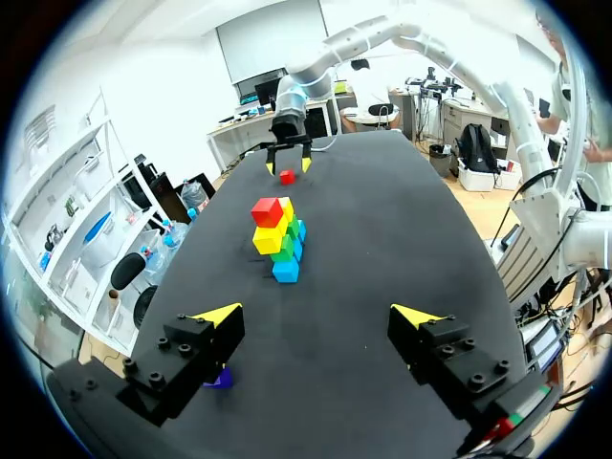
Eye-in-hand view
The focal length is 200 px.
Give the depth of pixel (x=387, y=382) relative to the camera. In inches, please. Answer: approximately 6.9 inches
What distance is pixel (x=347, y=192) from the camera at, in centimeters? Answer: approximately 45.7 centimeters
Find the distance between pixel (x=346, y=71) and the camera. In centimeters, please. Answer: approximately 214.4 centimeters
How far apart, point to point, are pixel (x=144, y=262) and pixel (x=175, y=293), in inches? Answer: approximately 34.8 inches
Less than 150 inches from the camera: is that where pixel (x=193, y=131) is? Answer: yes
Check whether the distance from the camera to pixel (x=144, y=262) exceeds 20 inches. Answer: yes
